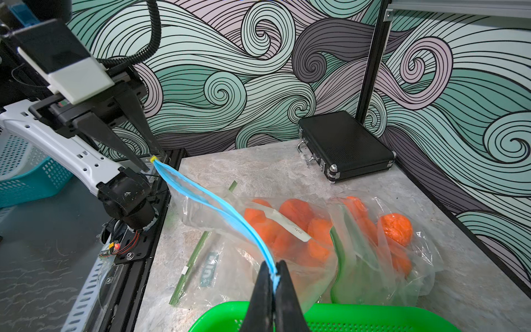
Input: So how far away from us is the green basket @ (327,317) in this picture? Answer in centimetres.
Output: approx. 26.8 cm
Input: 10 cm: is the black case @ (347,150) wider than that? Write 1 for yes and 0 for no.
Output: 1
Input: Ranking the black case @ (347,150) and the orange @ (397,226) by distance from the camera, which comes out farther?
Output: the black case
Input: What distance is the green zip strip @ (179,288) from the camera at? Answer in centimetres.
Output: approx. 37.4 cm
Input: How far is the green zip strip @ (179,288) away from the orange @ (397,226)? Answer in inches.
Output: approx. 17.9 in
